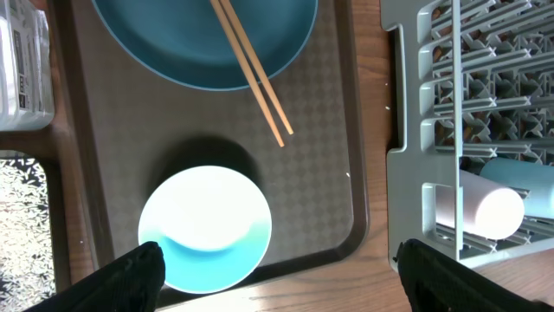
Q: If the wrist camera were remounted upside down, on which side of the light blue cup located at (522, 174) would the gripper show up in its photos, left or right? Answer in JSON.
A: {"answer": "right"}
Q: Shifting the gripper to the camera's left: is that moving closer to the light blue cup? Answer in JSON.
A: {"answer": "no"}
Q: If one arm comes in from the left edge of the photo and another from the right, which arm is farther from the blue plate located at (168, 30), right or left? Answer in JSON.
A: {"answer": "right"}
